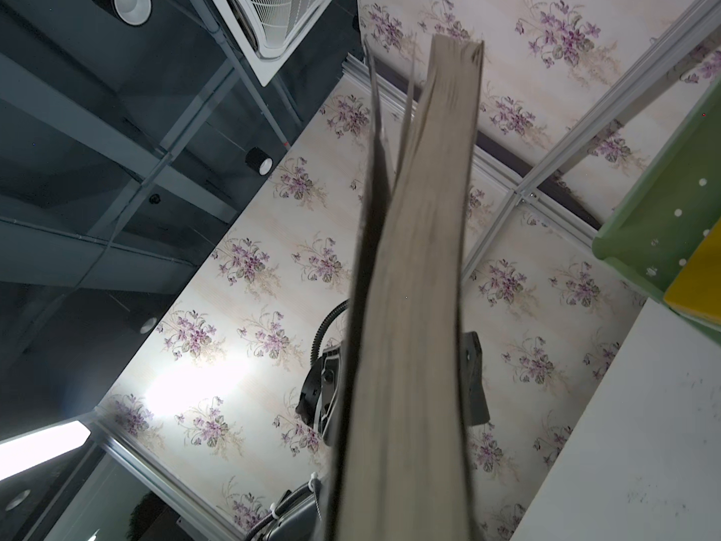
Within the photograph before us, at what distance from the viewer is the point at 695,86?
1.442ft

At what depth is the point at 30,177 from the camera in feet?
8.074

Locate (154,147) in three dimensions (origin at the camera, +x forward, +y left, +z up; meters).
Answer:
(2.551, 1.450, 0.822)

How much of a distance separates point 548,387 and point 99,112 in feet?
10.382

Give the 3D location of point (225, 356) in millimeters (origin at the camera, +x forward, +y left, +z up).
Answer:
(873, 326, -199)

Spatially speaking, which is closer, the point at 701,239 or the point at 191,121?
the point at 701,239

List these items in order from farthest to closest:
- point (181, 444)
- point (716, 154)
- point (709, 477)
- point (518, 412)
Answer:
1. point (181, 444)
2. point (518, 412)
3. point (709, 477)
4. point (716, 154)

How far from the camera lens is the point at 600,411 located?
2.222ft

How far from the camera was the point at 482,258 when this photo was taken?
2.780 feet

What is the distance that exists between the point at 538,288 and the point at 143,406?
1.013 metres

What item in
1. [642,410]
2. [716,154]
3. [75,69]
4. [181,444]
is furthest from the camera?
[75,69]

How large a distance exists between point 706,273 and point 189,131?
3059mm

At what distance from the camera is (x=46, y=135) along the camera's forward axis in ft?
7.814

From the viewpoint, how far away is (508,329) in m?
0.824

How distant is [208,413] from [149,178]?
224.3cm

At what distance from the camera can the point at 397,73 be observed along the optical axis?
2.997 ft

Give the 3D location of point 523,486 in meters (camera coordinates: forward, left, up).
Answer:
(0.777, -0.393, -0.484)

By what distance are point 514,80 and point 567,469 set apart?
76.9cm

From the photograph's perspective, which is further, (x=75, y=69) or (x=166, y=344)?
(x=75, y=69)

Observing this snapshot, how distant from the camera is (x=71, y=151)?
2.563 m

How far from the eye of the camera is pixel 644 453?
52.4 centimetres

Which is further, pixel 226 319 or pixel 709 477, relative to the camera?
pixel 226 319

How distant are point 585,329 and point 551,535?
17.08 inches
